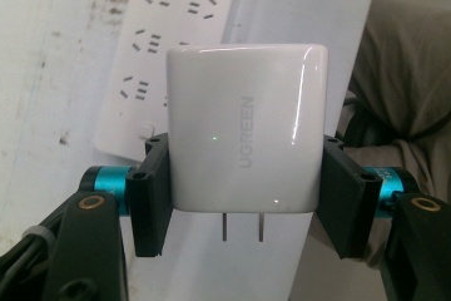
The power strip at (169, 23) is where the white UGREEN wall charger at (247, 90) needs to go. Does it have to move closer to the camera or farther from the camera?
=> farther
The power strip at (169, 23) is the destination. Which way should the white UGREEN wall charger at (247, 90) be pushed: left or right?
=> left
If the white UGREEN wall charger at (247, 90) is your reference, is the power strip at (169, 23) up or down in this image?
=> up
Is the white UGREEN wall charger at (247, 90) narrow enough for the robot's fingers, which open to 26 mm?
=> no
